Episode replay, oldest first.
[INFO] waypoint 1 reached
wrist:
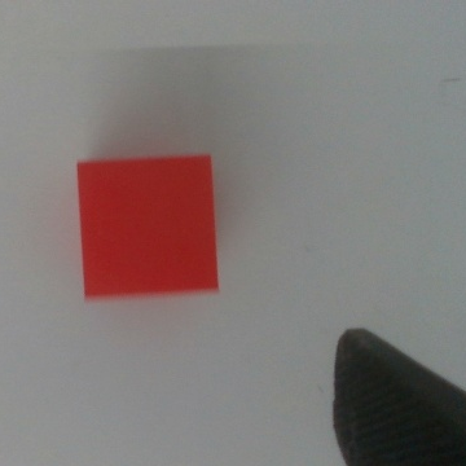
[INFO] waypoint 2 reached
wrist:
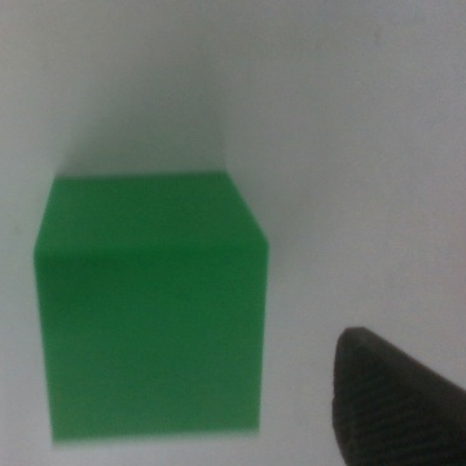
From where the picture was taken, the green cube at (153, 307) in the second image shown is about 11.8 cm away.
